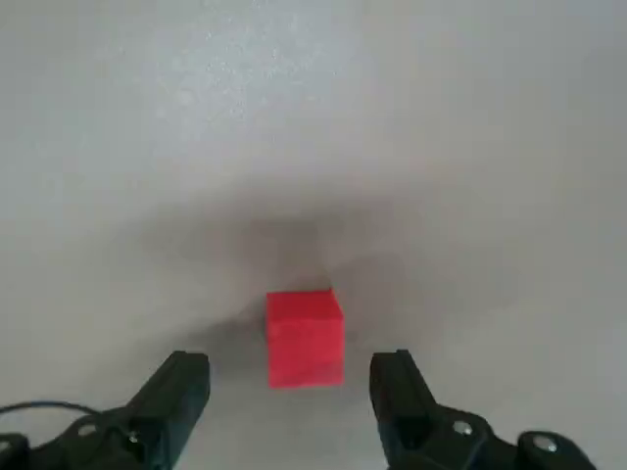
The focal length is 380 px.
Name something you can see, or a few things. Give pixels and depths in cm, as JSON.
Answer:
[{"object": "red block", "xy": [305, 337], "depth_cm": 16.7}]

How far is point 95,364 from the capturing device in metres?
0.197

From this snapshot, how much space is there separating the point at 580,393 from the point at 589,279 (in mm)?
77

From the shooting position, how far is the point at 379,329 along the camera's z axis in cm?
21.1

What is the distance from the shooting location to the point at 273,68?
6.86 inches

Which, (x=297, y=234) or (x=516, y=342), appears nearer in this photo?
(x=297, y=234)

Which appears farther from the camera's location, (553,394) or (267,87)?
(553,394)

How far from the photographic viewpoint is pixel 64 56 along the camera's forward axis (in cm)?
16.3

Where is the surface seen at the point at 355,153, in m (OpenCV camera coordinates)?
(0.019, -0.042, 0.187)

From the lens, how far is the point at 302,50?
0.174m

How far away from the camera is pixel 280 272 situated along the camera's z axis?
0.197 m

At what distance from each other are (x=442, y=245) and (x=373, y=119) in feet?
0.249

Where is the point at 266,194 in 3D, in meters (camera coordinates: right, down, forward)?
(-0.024, -0.022, 0.187)

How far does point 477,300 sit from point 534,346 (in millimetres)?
51

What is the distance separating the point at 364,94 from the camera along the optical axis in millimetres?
182

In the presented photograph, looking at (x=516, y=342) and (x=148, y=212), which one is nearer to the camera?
(x=148, y=212)

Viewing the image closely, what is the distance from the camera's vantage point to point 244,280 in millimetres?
196

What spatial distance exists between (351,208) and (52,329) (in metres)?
0.164
